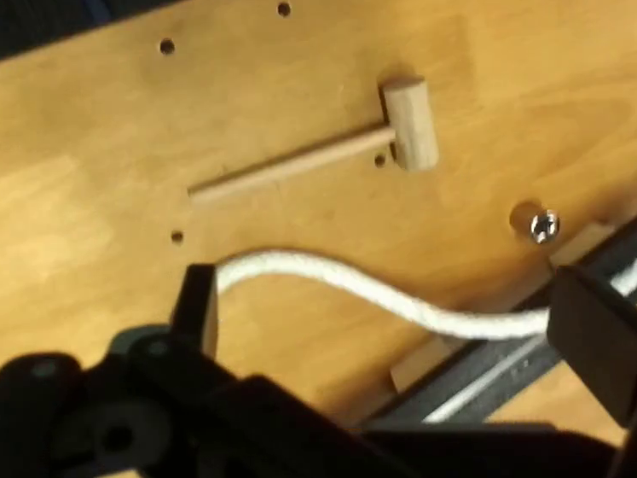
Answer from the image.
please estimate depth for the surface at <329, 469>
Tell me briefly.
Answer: 7.9 cm from the camera.
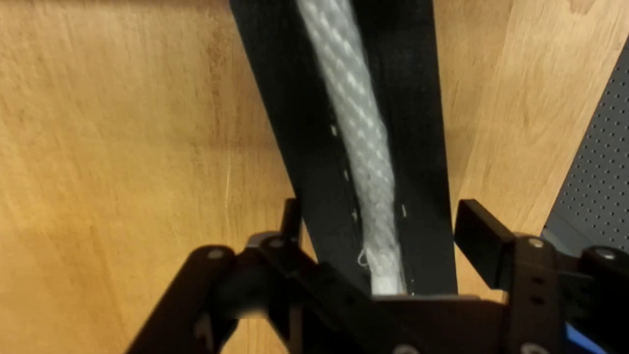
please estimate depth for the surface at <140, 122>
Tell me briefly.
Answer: 19.3 cm from the camera.
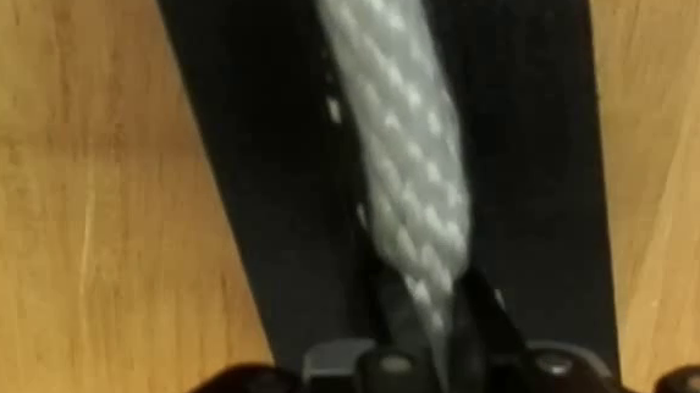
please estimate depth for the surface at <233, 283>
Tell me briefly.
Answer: 23.2 cm from the camera.
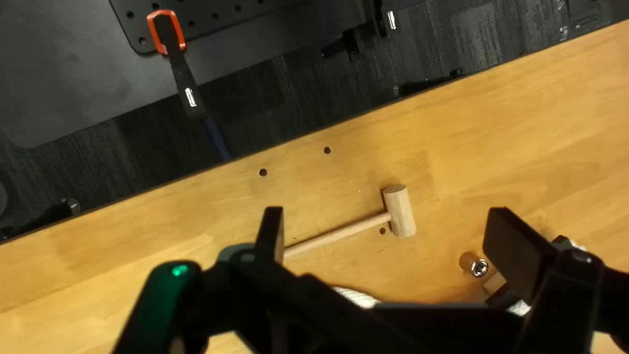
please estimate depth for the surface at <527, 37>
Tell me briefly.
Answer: 146.0 cm from the camera.
